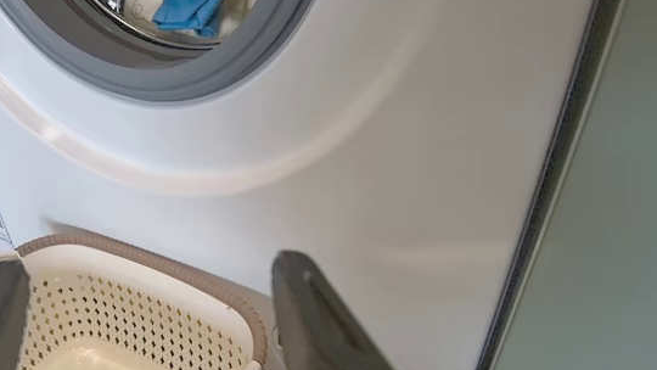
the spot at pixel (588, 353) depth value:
43.0 centimetres
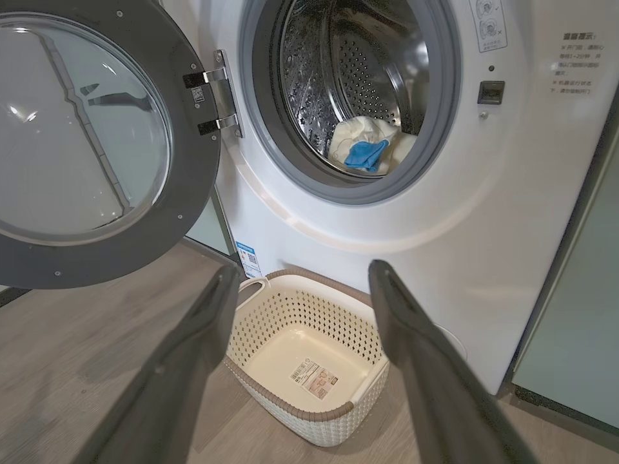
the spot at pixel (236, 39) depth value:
44.4 centimetres
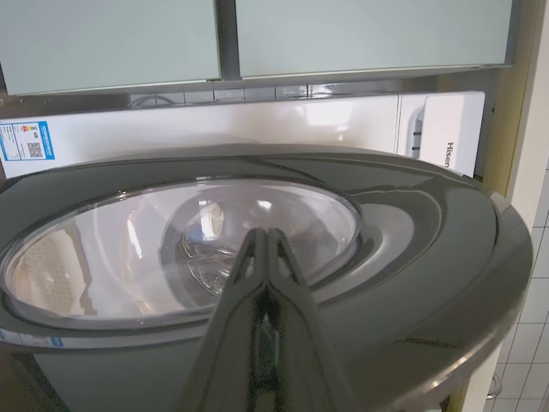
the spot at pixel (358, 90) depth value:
46.1 centimetres
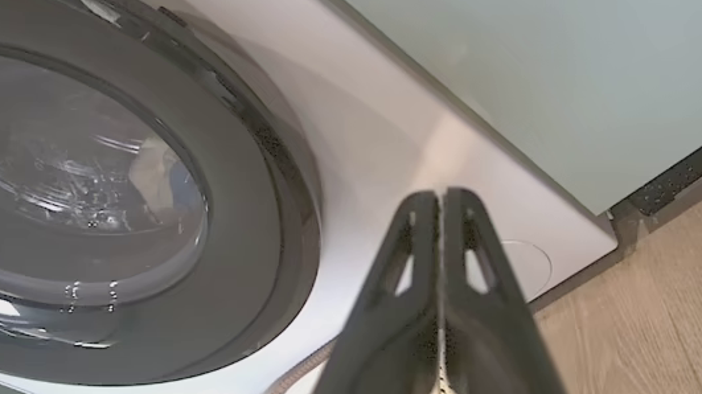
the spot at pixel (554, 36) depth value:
45.1 centimetres
